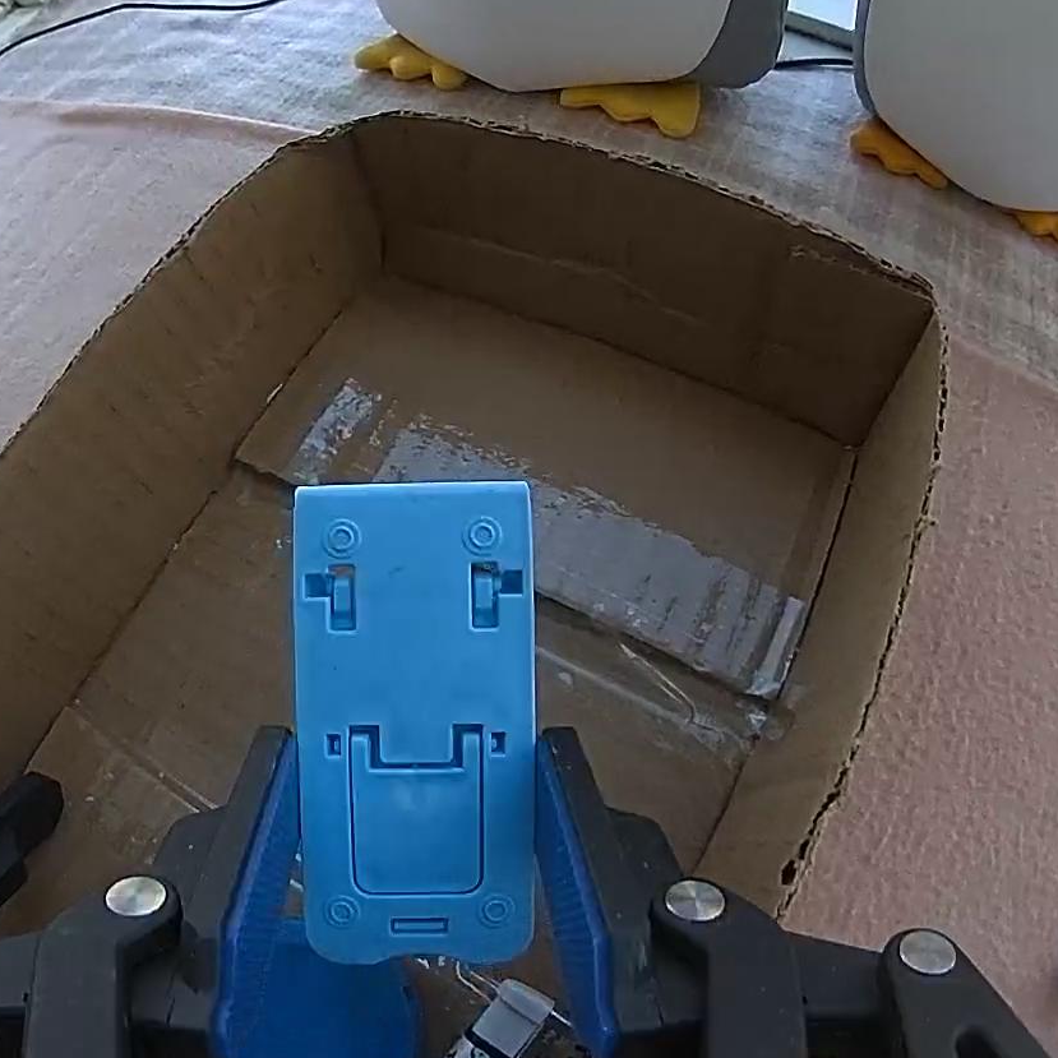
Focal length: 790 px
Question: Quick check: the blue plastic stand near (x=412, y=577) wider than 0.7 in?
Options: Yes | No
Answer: Yes

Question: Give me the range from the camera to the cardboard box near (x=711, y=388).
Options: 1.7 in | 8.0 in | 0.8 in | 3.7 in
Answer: 8.0 in

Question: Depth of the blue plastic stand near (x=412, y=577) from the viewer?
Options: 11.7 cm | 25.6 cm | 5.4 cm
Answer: 11.7 cm

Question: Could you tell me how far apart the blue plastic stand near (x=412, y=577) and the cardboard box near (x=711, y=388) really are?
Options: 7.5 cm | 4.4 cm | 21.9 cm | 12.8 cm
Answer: 12.8 cm

